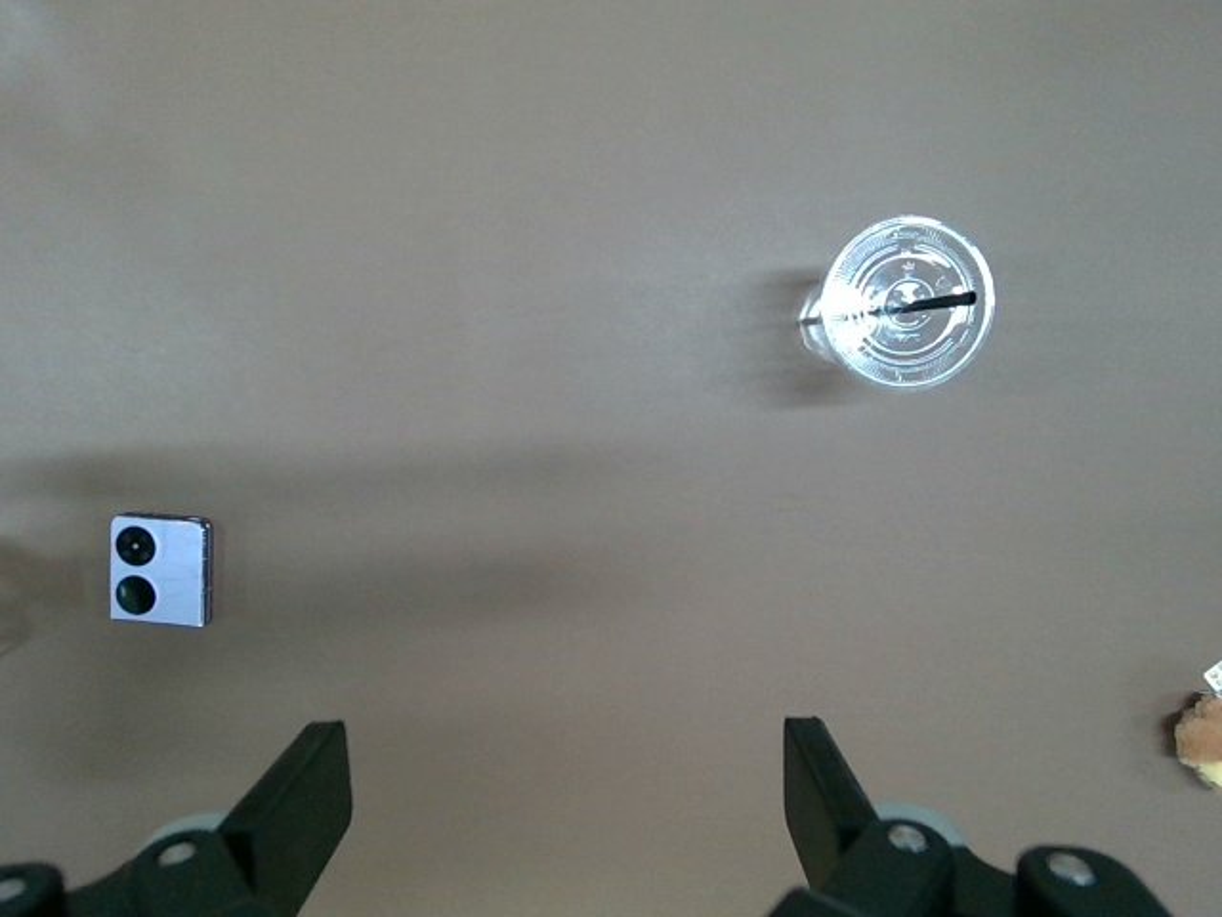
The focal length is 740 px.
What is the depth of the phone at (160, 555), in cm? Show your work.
Physical size ≈ 8.5 cm
Opposite edges: (160, 516), (160, 623)
Apparent size = 623 − 516 = 107 px
Depth = focal length × physical size / apparent size = 740 × 8.5 / 107 = 58.8 cm
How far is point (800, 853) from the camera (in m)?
0.13
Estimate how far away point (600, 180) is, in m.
0.55
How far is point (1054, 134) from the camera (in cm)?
53.2
